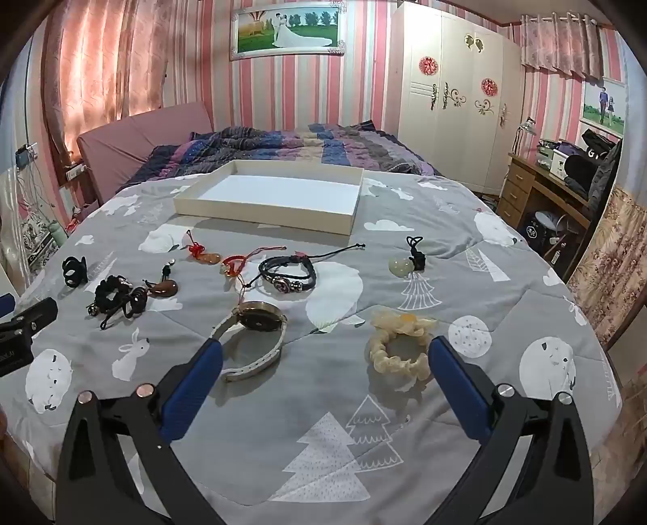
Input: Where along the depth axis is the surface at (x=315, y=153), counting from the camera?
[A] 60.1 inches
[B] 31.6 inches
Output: A
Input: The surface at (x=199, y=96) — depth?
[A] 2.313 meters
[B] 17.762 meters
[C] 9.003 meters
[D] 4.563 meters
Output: A
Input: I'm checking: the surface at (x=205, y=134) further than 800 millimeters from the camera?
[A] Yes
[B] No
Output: A
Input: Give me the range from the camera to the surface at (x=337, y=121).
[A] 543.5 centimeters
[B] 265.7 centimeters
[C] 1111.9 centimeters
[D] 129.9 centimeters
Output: B
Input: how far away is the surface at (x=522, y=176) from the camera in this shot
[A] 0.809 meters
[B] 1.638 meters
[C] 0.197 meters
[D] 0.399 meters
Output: B
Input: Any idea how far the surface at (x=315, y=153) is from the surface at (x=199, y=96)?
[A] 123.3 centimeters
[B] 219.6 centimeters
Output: B
